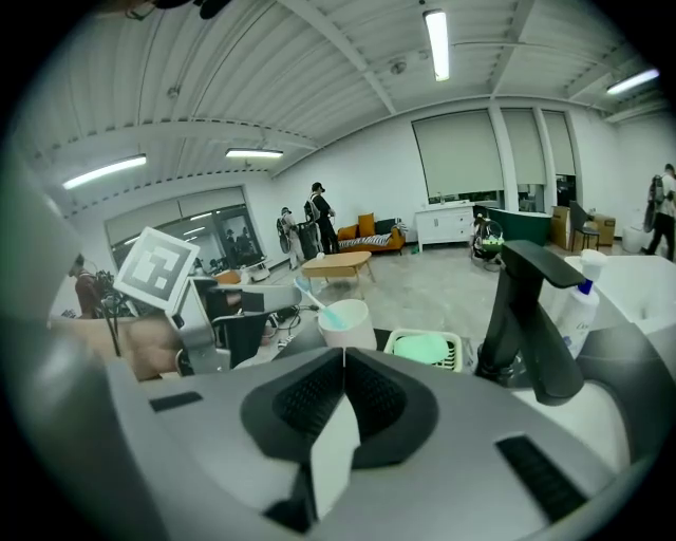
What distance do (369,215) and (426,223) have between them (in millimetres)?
1317

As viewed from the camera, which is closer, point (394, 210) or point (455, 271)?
point (455, 271)

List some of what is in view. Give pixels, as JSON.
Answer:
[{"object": "cup", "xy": [348, 322]}]

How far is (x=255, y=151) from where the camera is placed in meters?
2.223

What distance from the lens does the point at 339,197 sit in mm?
3753

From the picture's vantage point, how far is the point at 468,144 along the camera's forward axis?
2067mm

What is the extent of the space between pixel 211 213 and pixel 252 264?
1.713 metres

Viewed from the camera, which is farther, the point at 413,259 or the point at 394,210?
the point at 394,210

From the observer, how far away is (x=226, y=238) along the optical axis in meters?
3.637

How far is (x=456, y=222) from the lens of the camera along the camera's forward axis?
2.325m

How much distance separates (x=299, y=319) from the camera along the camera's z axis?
178.4cm

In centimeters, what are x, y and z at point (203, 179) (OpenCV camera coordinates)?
(-334.0, -219.4, 281.9)

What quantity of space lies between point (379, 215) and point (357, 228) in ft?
2.015

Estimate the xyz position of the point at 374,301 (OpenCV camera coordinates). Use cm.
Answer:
(36.6, 35.7, 176.3)

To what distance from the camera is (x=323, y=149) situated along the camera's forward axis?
11.168 feet

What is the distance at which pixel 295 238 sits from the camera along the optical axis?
386.3cm

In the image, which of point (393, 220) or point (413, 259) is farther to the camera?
point (393, 220)

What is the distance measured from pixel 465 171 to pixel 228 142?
4421 millimetres
